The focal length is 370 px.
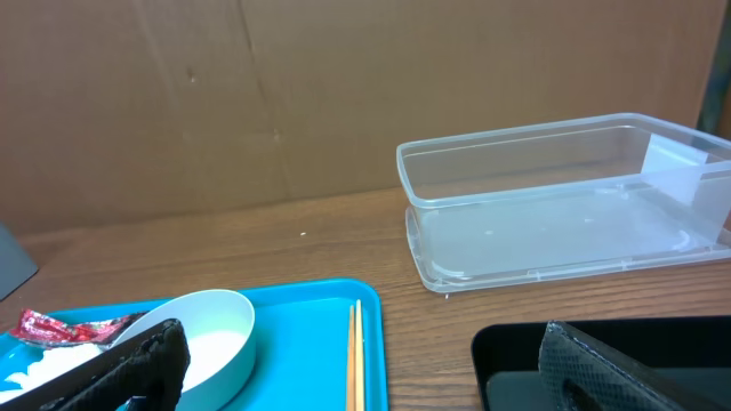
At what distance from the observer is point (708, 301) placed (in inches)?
12.45

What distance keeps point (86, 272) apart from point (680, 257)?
2.409 feet

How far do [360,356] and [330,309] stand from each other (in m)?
0.076

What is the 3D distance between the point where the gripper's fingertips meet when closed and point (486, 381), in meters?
0.227

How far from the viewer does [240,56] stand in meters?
0.542

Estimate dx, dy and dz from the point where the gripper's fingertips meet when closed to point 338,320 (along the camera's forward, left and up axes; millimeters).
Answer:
(268, 23, -79)

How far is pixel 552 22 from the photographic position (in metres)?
0.517

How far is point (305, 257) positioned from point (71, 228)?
515mm

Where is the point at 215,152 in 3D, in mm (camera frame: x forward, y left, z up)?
(611, 243, 85)

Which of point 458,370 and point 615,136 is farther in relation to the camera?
point 615,136

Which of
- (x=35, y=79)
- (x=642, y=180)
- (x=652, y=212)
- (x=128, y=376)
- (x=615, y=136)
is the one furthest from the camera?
(x=35, y=79)

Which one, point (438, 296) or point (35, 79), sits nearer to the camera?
point (438, 296)

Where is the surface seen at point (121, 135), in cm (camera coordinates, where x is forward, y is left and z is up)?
(60.0, 39.3, 11.2)

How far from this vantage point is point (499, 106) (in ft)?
1.878

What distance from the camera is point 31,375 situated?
12.84 inches

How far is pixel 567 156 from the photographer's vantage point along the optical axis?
0.488 metres

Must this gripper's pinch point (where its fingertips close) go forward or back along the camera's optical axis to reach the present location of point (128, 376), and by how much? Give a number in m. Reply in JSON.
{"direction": "back", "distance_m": 0.023}

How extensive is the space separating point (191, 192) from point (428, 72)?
44.6 centimetres

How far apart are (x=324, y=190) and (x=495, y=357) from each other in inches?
16.56

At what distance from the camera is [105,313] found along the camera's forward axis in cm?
40.7

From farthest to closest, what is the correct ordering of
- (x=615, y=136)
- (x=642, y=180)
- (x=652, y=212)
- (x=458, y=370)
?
(x=615, y=136)
(x=652, y=212)
(x=642, y=180)
(x=458, y=370)

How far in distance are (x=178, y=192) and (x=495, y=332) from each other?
575mm

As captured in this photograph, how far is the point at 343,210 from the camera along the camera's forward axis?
588 millimetres

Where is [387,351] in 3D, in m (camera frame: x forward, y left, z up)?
(0.322, -0.022, -0.128)

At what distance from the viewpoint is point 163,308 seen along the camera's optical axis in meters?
0.340

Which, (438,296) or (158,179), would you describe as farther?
(158,179)

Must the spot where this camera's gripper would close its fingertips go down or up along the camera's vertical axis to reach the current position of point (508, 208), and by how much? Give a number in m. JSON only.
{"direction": "up", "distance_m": 0.031}
